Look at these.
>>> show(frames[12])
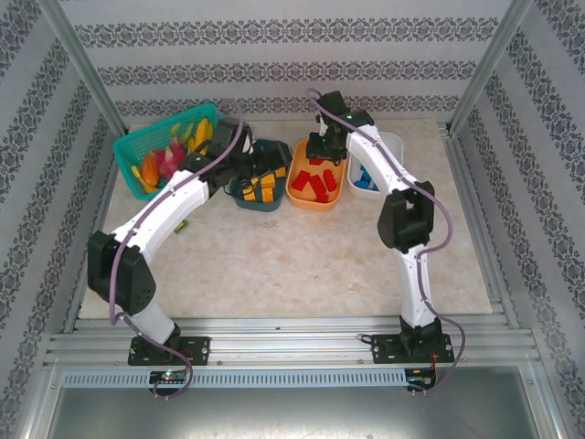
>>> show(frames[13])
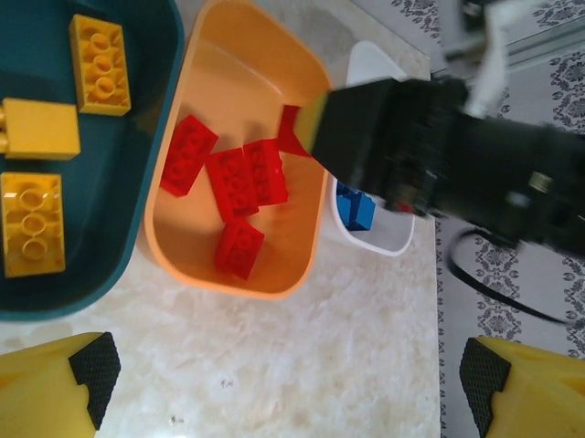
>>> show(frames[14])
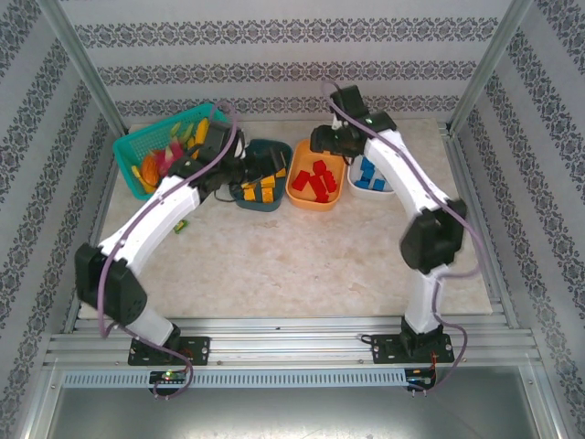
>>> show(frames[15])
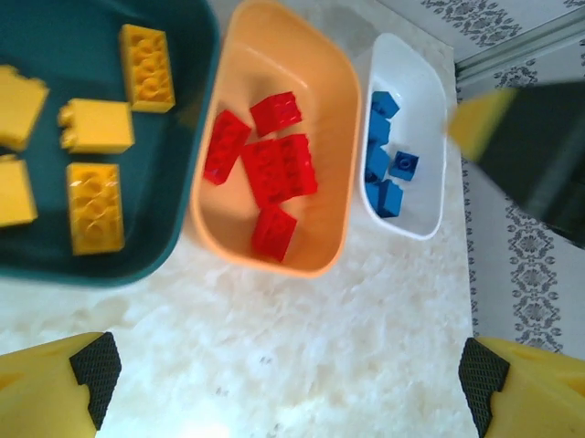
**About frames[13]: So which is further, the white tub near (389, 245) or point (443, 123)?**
Farther: the white tub near (389, 245)

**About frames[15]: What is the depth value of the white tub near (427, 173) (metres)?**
0.499 m, roughly.

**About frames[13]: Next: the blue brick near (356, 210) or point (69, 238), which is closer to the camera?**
Point (69, 238) is closer to the camera.

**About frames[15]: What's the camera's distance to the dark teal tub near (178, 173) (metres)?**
0.271 m or so.

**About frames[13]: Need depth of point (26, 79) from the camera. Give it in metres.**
0.247 m.

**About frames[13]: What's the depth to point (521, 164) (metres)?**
I'd estimate 0.160 m.

